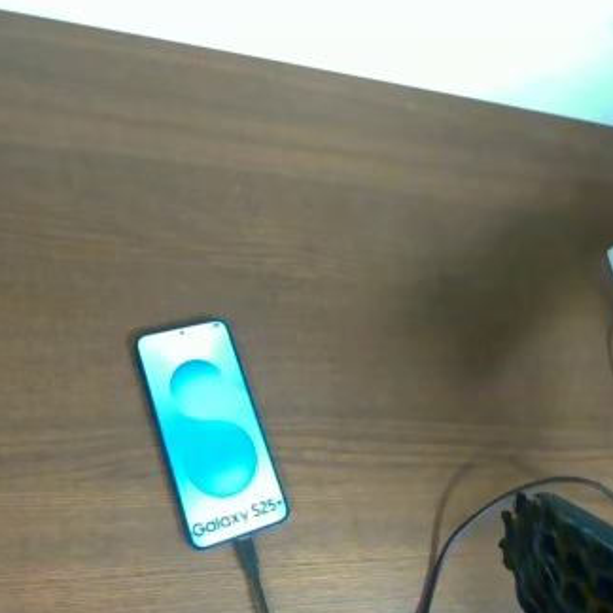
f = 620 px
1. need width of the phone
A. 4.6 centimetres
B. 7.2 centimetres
B
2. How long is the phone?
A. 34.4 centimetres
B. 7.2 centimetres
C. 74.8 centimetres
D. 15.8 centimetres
D
